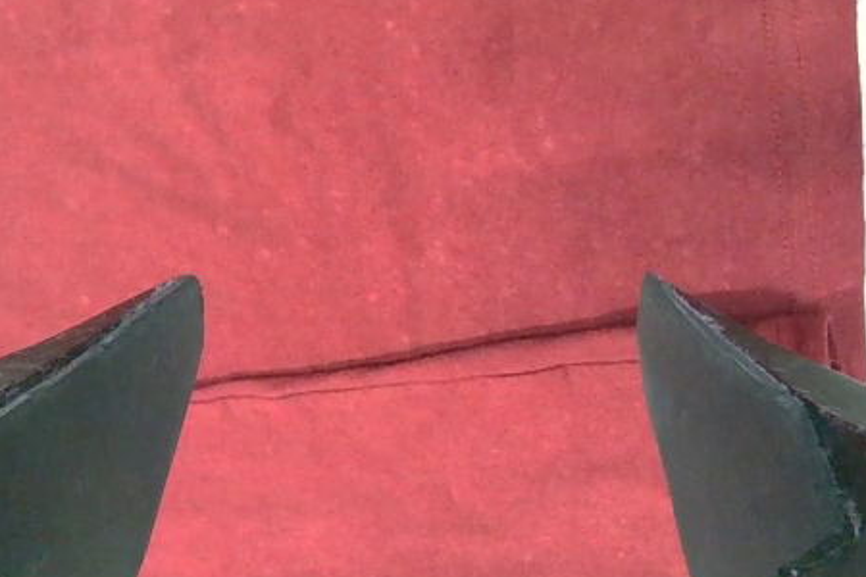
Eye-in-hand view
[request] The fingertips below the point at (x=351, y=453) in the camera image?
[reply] No.
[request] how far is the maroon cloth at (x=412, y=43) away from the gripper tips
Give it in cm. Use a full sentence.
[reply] The maroon cloth at (x=412, y=43) sits 9.8 cm from the gripper's fingertips.
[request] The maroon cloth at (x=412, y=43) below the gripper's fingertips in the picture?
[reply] No.
